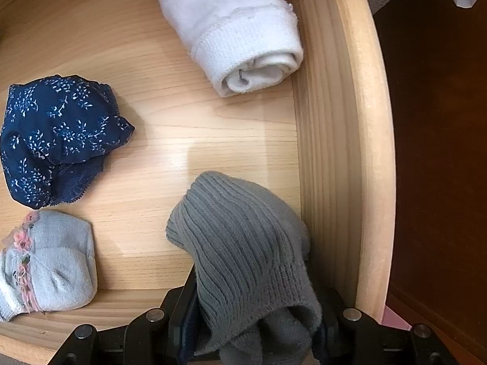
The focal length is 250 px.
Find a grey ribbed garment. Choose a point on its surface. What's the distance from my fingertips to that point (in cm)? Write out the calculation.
Where the fingertips would meet: pixel (252, 272), depth ≈ 12.9 cm
Grey ribbed garment: pixel (246, 243), depth ≈ 9.4 cm
Forward = object depth - fingertip depth = 9.4 - 12.9 = -3.5 cm
Right of the fingertips ≈ -0.2 cm
Down from the fingertips ≈ -2.2 cm
Total distance = sqrt(forward^2 + right^2 + down^2) = sqrt((-3.5)^2 + (-0.2)^2 + (-2.2)^2) = 4.1 cm
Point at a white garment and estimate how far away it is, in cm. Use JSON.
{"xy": [222, 1], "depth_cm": 9.9}
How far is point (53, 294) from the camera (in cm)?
11.6
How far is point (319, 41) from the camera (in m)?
0.11
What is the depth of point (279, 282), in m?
0.08
